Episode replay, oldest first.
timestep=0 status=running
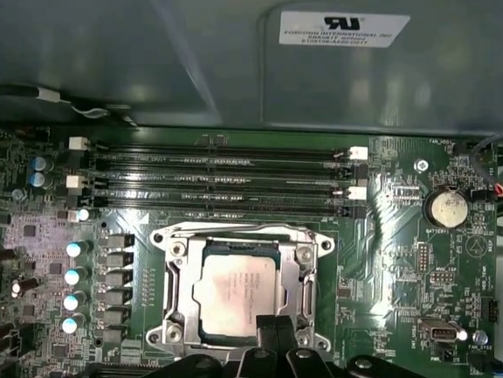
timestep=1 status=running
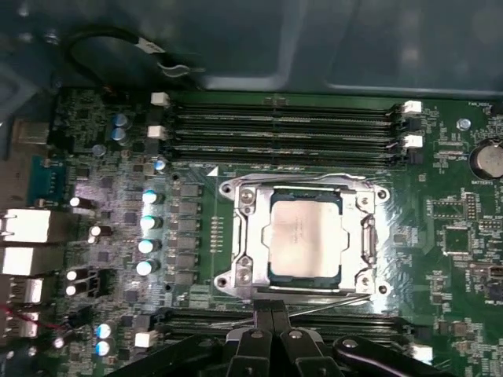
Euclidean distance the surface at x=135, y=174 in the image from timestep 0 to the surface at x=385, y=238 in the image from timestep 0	14 cm
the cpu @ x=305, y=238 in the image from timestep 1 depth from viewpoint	18 cm
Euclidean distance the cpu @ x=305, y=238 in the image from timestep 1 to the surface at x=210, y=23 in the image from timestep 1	12 cm
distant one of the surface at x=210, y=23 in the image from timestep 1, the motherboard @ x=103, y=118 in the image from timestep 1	The motherboard @ x=103, y=118 in the image from timestep 1
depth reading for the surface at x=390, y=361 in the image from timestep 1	10 cm
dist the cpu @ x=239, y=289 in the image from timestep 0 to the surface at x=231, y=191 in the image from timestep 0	5 cm
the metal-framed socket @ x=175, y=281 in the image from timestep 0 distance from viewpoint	19 cm
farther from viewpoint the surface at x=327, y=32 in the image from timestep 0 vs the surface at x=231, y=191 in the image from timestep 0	The surface at x=231, y=191 in the image from timestep 0
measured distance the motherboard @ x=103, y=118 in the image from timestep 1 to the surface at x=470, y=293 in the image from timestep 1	25 cm
